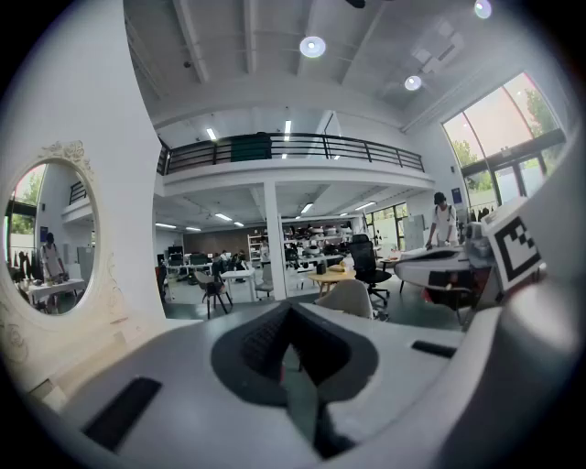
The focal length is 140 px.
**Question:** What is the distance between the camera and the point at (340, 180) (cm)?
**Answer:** 283.2 centimeters

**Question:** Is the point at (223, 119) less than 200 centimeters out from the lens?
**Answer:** no

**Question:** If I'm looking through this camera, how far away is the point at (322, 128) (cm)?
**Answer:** 418.3 centimeters

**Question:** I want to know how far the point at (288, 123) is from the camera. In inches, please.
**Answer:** 163.9 inches

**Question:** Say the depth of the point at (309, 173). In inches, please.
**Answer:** 107.5 inches

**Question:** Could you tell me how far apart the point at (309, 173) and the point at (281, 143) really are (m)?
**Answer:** 1.176 meters

